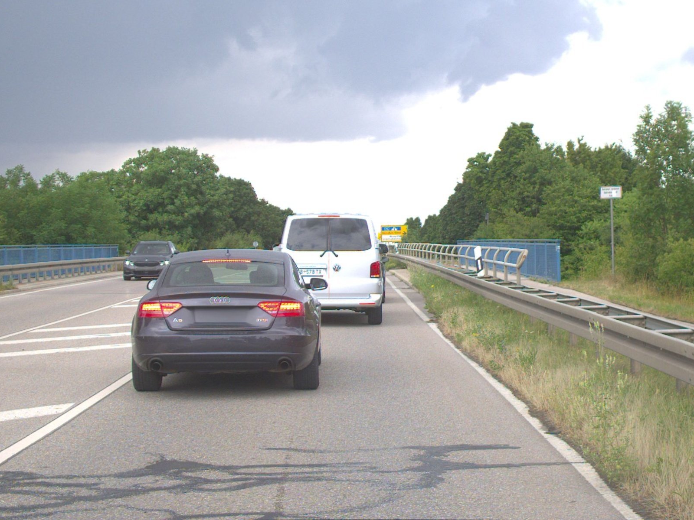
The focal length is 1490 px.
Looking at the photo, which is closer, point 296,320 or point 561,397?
point 561,397

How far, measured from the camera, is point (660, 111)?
125ft

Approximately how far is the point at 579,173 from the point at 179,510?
6892 centimetres

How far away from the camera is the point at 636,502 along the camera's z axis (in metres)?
8.61

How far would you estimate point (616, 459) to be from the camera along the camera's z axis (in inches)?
349

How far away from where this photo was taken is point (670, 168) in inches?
1471

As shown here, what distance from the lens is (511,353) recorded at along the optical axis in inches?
664

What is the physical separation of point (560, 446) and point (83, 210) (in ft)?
202

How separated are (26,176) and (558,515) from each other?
66.2m

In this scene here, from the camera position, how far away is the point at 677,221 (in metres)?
37.5

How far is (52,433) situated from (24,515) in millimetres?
3419

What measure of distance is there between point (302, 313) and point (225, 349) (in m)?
0.81

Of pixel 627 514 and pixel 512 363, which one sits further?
pixel 512 363

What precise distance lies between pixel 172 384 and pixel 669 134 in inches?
1010

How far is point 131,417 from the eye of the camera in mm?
12749

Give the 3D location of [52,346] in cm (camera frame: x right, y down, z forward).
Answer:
(-415, 122, 2104)

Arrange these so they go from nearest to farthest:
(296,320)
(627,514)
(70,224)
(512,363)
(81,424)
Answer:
(627,514), (81,424), (296,320), (512,363), (70,224)

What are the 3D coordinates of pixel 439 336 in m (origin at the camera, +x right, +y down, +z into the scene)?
(1.42, 1.17, 22.93)

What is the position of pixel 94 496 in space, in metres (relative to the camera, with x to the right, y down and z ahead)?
(-1.50, 1.40, 8.86)

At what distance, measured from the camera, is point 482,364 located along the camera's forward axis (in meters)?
17.8

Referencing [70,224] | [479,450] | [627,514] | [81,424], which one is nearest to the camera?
[627,514]

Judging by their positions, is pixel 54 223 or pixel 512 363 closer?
pixel 512 363

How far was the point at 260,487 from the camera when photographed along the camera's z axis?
9.24m
